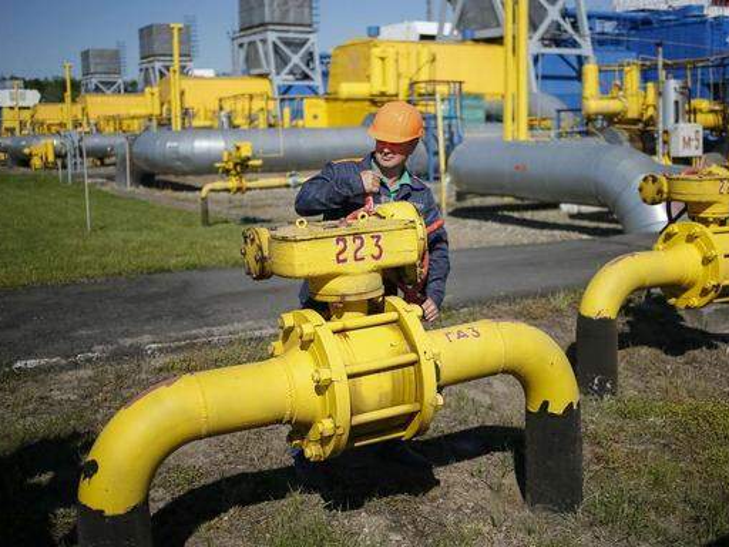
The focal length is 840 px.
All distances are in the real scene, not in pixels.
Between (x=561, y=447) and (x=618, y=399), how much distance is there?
5.11 ft

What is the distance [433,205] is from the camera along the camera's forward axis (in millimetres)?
3707

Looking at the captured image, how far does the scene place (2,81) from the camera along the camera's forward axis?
50.8m

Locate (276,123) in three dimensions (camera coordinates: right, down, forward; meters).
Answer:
(-2.73, -4.69, 26.25)

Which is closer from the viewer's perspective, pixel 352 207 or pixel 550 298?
pixel 352 207

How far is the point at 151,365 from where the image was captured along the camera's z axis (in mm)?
5450

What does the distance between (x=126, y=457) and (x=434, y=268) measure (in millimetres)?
1660

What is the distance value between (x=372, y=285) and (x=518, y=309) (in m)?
3.88

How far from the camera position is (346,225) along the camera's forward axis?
292cm

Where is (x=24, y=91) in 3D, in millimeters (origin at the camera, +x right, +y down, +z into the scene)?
(-6209, -3324, 15599)

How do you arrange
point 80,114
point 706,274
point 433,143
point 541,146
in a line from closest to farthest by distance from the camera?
1. point 706,274
2. point 541,146
3. point 433,143
4. point 80,114

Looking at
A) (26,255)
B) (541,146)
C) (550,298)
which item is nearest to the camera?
(550,298)

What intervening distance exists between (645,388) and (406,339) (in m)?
2.73

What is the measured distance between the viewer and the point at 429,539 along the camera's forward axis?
3.31 m

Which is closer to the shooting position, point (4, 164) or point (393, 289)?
point (393, 289)

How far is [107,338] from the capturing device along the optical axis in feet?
20.0

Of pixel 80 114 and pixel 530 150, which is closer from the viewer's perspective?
pixel 530 150

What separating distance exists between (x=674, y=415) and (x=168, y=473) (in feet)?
8.77

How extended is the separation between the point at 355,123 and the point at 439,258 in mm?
23295

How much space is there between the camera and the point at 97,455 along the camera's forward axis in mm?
2560

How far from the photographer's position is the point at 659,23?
3401cm

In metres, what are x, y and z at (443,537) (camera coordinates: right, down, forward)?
(0.31, 1.04, 3.29)

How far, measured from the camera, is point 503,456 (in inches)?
160
